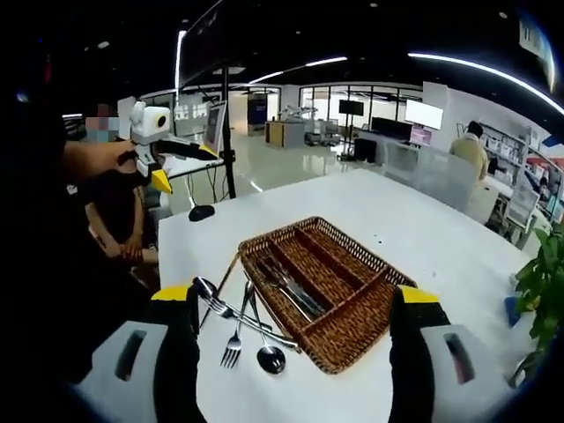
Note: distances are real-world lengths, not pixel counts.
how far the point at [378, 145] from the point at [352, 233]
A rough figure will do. approximately 423 cm
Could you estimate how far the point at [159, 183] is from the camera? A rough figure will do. approximately 23 cm
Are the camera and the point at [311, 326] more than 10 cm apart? yes
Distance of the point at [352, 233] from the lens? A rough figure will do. approximately 57 cm
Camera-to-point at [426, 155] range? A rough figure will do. approximately 94 cm
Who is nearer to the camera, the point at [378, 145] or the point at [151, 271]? the point at [151, 271]
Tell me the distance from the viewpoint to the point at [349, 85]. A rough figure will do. approximately 505 cm
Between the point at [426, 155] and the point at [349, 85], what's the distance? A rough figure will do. approximately 561 cm
